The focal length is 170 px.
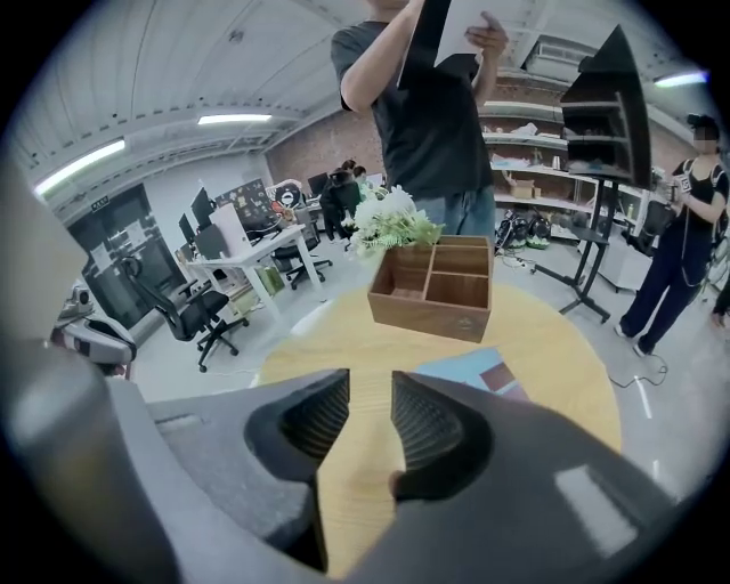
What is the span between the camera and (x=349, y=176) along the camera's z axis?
2007 millimetres

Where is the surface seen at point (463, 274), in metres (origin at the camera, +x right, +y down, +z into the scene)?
(0.148, -0.020, 0.250)

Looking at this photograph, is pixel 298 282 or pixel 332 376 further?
pixel 298 282

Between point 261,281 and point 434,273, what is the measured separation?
7.183ft

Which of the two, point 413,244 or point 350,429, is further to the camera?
point 413,244

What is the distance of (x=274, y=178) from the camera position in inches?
155.33

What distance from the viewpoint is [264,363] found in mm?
298

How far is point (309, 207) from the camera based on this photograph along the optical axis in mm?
3268

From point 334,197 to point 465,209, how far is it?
228.2 centimetres

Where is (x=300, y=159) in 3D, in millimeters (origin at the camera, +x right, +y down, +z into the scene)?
(-1622, -3023, 3354)

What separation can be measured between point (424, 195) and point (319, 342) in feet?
1.65

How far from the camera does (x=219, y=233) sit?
34.82 inches

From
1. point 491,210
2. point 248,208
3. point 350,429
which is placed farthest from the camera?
point 248,208

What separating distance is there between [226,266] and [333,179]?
1.71 metres

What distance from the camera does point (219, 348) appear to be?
135.2 cm

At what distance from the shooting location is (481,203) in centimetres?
47.8

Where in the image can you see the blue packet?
(485, 371)

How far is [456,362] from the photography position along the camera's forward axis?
21.0 centimetres
